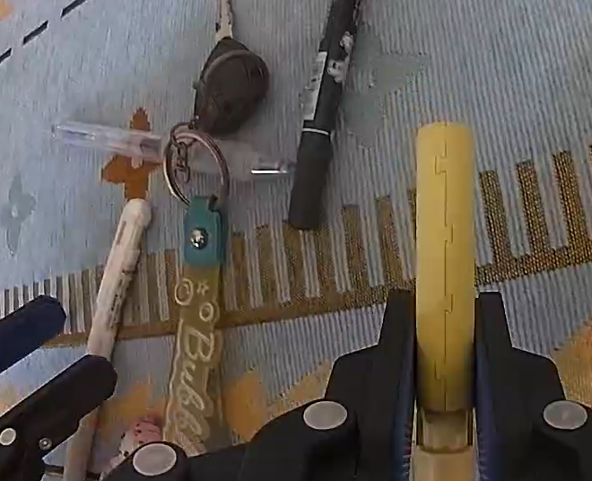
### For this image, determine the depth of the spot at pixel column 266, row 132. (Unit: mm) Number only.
181

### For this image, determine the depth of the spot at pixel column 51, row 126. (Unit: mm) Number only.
245

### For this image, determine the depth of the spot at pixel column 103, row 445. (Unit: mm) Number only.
211

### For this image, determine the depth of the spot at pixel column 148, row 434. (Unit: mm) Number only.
192

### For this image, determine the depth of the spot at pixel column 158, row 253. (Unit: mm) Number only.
202

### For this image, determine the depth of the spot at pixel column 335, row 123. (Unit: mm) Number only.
168

